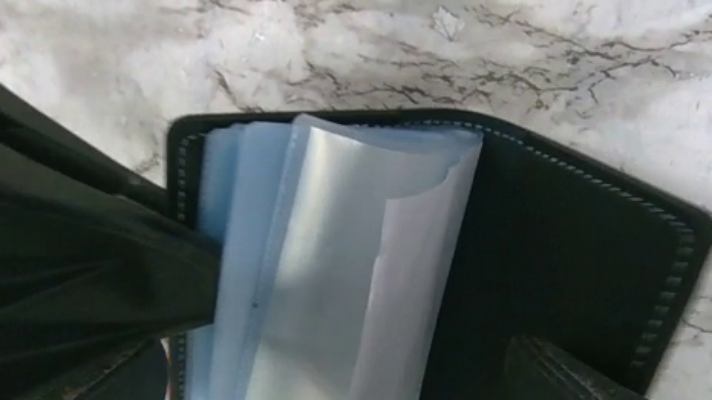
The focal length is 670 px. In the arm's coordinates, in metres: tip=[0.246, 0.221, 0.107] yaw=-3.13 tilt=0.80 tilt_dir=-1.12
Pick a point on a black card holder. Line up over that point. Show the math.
Black card holder: at (581, 244)
Going straight down, the gripper lands at: (367, 331)
Gap right in the image ≈ 0.043 m
Gap up in the image ≈ 0.014 m
Image right, in the arm's axes = (cos(yaw), sin(yaw)) = (cos(-3.13), sin(-3.13)) = (-1.000, -0.012)
Image up, in the arm's axes = (-sin(yaw), cos(yaw)) = (0.012, -1.000)
Move = gap right × image right + gap up × image up = 0.043 × (-1.000, -0.012) + 0.014 × (0.012, -1.000) = (-0.043, -0.015) m
New position = tip + move = (0.246, 0.221) + (-0.043, -0.015) = (0.203, 0.206) m
Length of the move = √((-0.043)² + (-0.015)²) = 0.046 m
Lined up before the move (within 0.02 m)? 0.046 ≥ 0.02, so no
